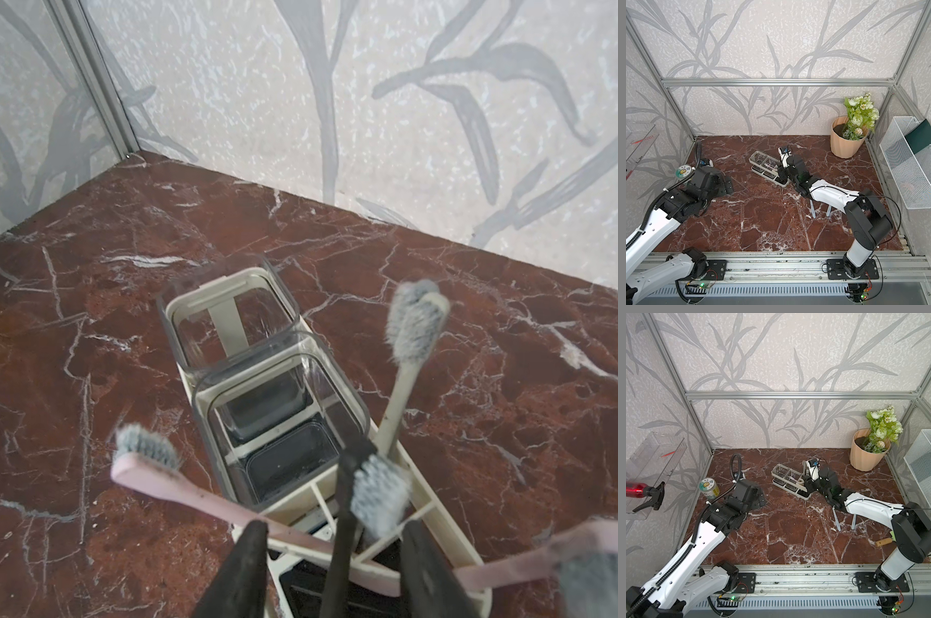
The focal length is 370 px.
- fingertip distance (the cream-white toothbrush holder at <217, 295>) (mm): 204
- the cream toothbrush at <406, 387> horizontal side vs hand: right
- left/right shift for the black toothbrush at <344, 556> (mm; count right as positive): 3
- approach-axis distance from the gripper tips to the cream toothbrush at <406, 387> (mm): 47
